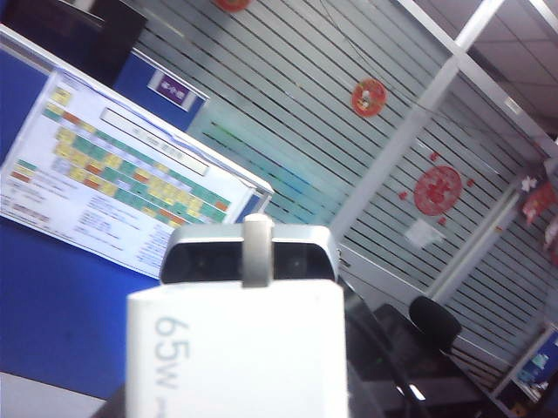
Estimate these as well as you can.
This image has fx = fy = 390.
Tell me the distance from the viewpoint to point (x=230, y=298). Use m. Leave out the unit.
0.077
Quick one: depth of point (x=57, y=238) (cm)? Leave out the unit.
42.9
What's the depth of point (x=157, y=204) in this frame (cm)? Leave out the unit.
44.7
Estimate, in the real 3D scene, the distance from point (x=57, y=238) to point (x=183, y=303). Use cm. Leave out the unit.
42.1
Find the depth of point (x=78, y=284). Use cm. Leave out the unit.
45.4
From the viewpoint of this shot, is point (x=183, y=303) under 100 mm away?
yes
